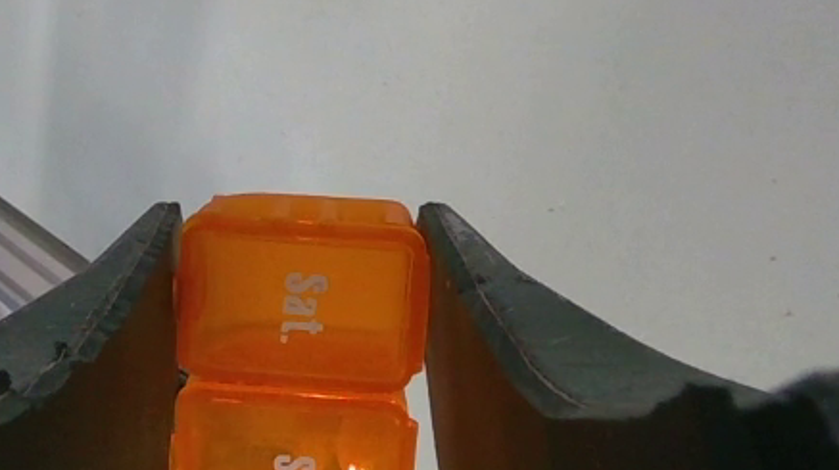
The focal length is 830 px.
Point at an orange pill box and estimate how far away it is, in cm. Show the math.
Pixel: (304, 271)
Opposite edges: (297, 384), (308, 196)
Size in pixels = √((308 - 297)² + (384 - 196)²) = 188 px
Real size ≈ 3.1 cm
Depth = focal length · real size / size in pixels = 830 · 3.1 / 188 = 13.7 cm
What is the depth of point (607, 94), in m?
0.301
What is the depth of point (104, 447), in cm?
8.4
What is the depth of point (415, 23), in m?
0.342
